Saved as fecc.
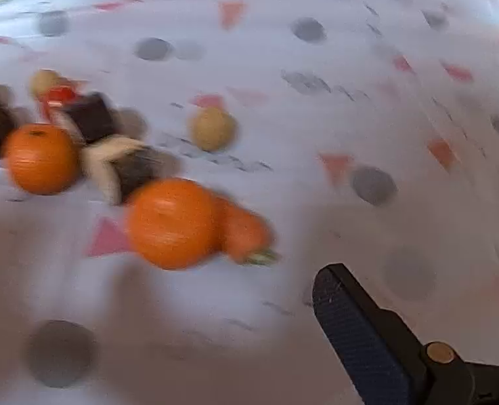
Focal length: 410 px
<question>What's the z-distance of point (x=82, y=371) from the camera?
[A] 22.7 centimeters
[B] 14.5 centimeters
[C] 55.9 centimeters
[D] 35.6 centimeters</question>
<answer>B</answer>
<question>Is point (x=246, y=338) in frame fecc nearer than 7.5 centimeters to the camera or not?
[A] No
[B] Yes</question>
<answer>A</answer>
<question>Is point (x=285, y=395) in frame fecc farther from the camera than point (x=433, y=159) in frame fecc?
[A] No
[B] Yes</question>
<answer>A</answer>
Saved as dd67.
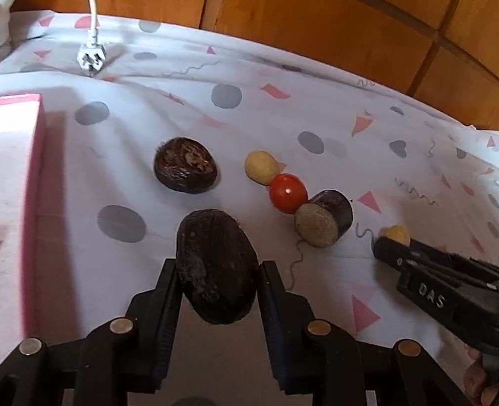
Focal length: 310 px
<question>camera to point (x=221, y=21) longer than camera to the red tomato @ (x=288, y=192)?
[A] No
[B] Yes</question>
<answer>B</answer>
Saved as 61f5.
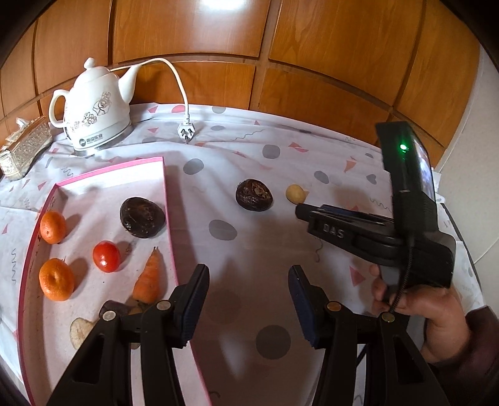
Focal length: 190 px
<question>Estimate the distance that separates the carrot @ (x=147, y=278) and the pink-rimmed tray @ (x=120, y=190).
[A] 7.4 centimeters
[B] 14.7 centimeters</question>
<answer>B</answer>
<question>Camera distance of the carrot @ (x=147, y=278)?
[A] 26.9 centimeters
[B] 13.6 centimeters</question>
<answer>B</answer>
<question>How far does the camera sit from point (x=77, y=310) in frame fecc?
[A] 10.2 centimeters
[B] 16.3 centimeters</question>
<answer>B</answer>
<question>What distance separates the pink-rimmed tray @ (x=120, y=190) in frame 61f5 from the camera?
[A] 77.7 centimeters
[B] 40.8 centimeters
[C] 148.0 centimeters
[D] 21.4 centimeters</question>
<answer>D</answer>
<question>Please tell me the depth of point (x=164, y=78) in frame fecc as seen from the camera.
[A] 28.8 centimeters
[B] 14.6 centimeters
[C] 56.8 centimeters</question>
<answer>A</answer>
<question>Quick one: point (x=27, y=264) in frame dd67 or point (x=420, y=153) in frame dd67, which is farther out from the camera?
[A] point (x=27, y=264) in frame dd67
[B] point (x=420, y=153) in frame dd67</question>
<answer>B</answer>
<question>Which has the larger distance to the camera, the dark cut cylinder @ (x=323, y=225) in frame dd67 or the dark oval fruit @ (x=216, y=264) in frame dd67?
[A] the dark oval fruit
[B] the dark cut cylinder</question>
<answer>B</answer>
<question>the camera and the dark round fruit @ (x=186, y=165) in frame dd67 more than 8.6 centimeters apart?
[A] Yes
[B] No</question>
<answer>A</answer>
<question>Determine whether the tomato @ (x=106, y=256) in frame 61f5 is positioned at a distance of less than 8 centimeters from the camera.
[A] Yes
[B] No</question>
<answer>B</answer>
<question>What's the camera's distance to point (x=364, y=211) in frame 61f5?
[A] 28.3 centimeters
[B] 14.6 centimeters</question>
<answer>A</answer>
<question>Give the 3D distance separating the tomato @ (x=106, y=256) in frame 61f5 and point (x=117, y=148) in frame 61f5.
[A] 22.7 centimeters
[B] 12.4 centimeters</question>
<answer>A</answer>
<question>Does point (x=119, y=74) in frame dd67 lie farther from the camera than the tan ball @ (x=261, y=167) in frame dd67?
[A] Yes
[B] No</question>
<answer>A</answer>
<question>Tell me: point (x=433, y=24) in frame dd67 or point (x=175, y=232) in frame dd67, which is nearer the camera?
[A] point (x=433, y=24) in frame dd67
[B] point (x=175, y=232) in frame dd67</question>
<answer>B</answer>
